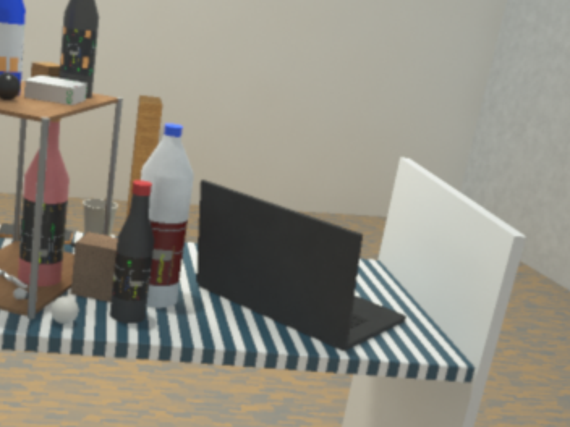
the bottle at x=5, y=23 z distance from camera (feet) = 4.1
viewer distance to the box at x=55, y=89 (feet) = 4.3
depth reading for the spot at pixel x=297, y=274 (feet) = 4.4
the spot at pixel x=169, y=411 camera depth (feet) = 8.8
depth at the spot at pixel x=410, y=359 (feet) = 4.4
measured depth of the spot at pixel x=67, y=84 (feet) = 4.3
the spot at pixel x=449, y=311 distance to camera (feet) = 4.9
